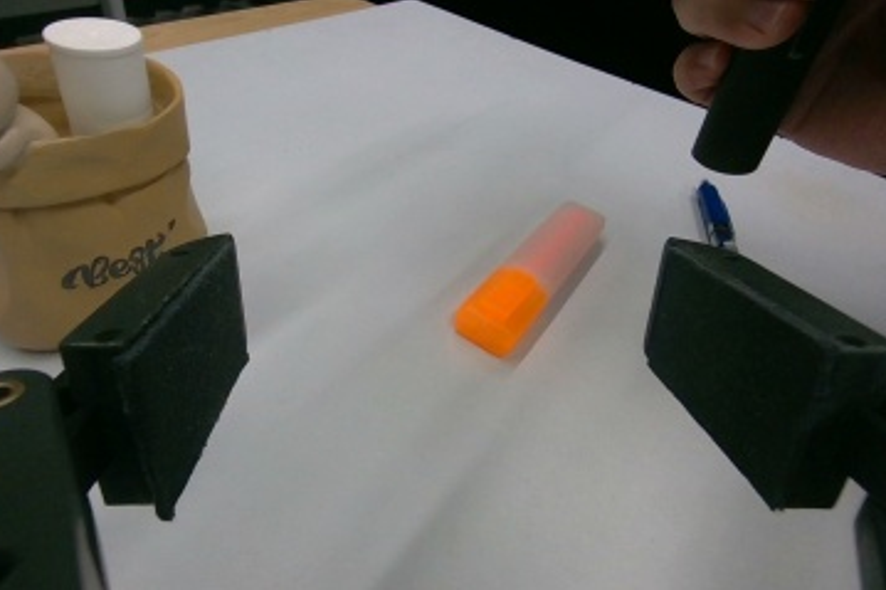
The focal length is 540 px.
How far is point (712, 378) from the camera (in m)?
0.088
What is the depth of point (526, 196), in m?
0.307
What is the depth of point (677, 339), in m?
0.096
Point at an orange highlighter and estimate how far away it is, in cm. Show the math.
Position in the image: (529, 282)
Edges: (509, 257), (553, 293)
Size in pixels = √((553 - 509)² + (293 - 257)²) = 57 px
Physical size ≈ 2.5 cm
Depth = focal length · physical size / size in pixels = 540 · 2.5 / 57 = 23.7 cm
